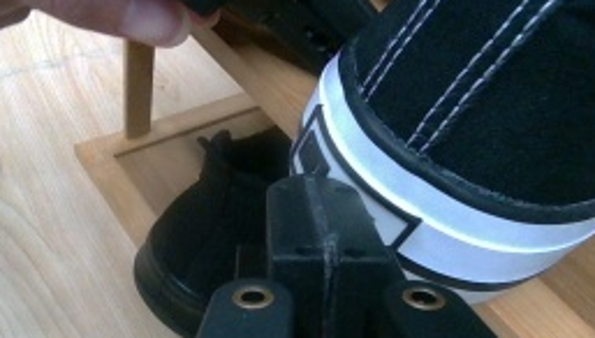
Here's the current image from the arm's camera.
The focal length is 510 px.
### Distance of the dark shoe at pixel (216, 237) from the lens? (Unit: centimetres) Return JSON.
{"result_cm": 23.3}

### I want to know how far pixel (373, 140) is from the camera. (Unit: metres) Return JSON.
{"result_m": 0.122}

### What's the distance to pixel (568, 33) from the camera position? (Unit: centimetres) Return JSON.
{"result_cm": 9.9}

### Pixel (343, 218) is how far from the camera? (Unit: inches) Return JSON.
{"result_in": 3.7}

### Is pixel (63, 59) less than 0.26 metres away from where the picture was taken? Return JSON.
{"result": false}

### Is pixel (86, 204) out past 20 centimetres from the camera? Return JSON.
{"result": true}

